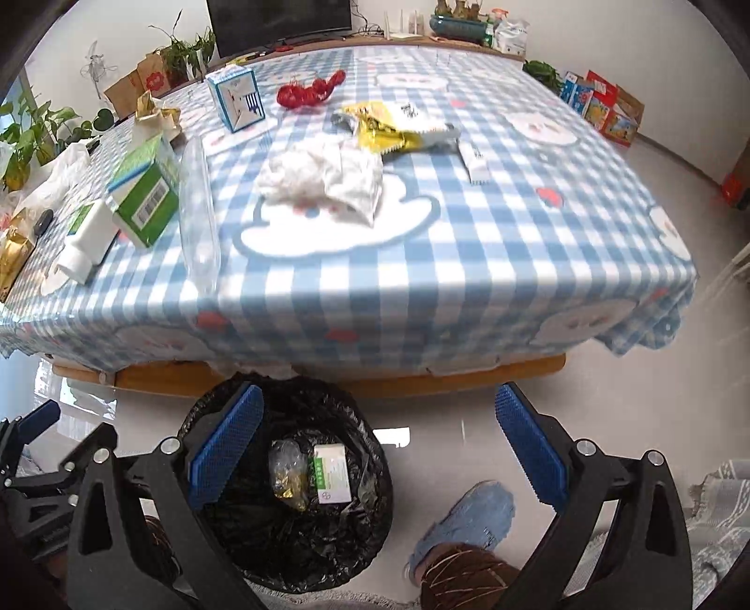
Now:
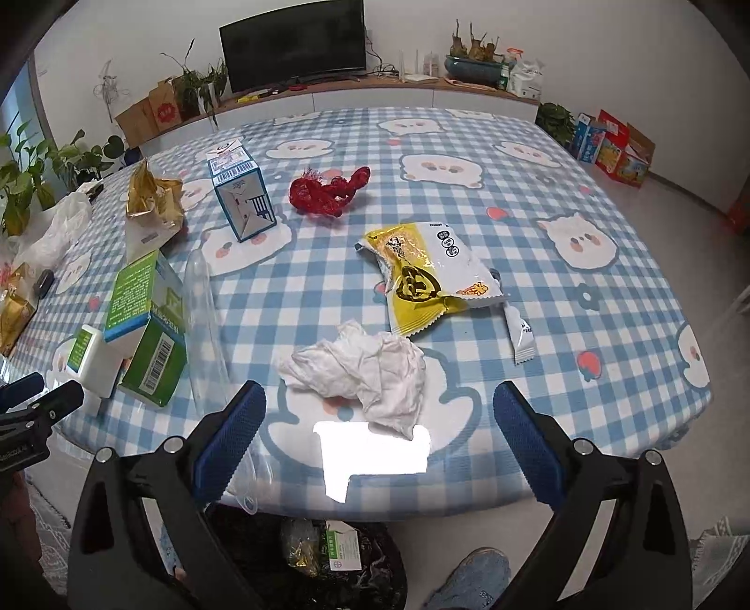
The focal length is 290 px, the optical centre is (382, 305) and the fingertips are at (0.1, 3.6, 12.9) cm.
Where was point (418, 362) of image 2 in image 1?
[375, 158]
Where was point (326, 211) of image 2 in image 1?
[308, 103]
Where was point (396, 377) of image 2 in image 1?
[356, 167]
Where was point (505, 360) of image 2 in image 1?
[462, 180]
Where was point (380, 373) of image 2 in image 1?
[341, 161]
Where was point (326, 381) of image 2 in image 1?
[295, 171]
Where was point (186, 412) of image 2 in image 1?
[170, 244]
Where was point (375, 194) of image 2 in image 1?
[351, 95]
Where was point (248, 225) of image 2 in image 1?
[241, 119]
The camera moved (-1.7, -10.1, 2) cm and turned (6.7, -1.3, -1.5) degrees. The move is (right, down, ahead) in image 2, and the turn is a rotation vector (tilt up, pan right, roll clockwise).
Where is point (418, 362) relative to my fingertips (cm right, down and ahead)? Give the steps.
In image 1: (375, 158)
Lens distortion: too large to triangulate
Depth ~ 15.1 cm
Right of the camera = (x - centre x) * depth / focal length = (418 - 382) * 15.1 / 290 = 1.9 cm
Down from the camera = (y - centre y) * depth / focal length = (362 - 305) * 15.1 / 290 = 3.0 cm
From the fingertips = (right, down, depth) - fingertips = (1.9, 3.0, 15.1) - (0.1, 3.6, 12.9) = (1.8, -0.6, 2.2) cm
Between the fingers? no
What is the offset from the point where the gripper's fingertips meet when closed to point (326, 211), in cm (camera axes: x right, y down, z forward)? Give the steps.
In image 1: (308, 103)
Lens distortion: too large to triangulate
Depth ~ 24.3 cm
Right of the camera ~ -4.9 cm
Down from the camera ~ -8.3 cm
From the fingertips = (right, down, depth) - fingertips = (-4.9, -8.3, 24.3) - (0.1, 3.6, 12.9) = (-5.0, -11.9, 11.4) cm
Between the fingers? no
